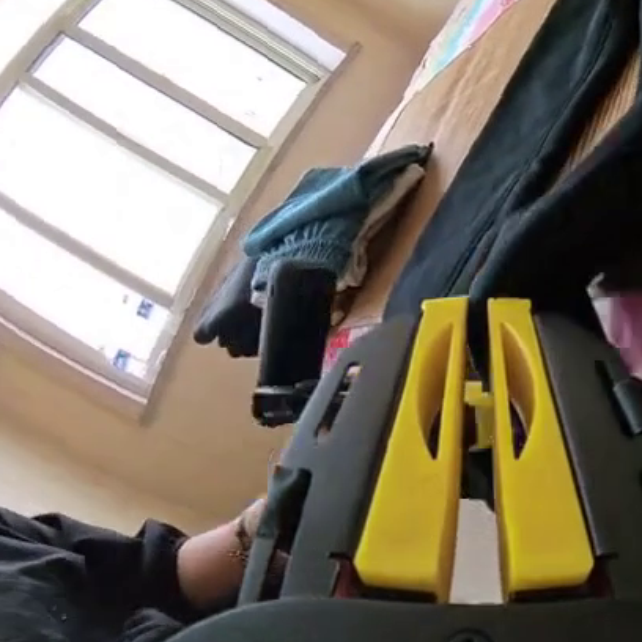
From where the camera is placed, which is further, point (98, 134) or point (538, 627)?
point (98, 134)

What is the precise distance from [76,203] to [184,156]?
1.677 ft

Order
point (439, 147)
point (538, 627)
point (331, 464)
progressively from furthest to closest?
point (439, 147) → point (331, 464) → point (538, 627)

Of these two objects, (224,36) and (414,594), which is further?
(224,36)

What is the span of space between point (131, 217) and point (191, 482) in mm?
1085

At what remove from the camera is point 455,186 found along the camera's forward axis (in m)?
0.479

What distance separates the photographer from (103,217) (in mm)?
1809

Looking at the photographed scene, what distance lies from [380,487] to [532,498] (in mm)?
26

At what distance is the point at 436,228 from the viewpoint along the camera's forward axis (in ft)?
1.526

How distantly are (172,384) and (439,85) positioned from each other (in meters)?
1.411

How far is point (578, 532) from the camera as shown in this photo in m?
0.056

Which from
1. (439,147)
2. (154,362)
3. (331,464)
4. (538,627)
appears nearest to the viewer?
(538,627)

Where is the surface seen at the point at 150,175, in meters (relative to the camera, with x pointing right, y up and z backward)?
(-0.766, 0.605, -1.855)

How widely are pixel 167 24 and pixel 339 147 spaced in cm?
110.7

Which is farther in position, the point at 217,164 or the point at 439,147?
the point at 217,164

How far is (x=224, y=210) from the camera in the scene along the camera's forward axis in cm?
184.9

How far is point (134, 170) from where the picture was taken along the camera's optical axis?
72.60 inches

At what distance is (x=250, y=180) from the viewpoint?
1.848m

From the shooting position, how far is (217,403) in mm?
1767

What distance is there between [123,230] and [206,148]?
1.631 ft

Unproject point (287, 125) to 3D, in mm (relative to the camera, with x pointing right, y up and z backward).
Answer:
(-184, 845, -1871)

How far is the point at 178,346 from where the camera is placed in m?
1.757

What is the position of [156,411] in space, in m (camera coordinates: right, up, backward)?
(-0.656, -0.343, -1.714)
